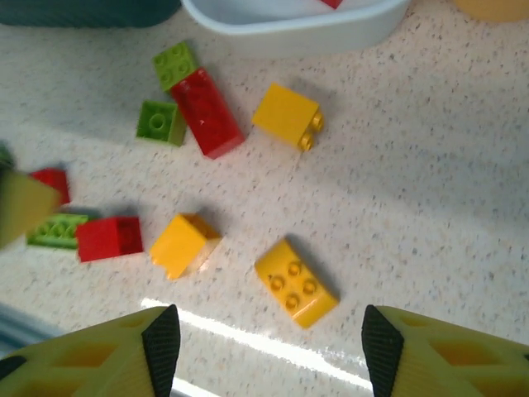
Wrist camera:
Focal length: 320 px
Check whether the end effector's approach axis comes within 0.039 metres of the smaller yellow lego at (x=184, y=246).
a: No
b: Yes
a
L/R offset to the long green lego at (x=55, y=233) from the tips?
a: right by 0.19 metres
b: left by 0.19 metres
b
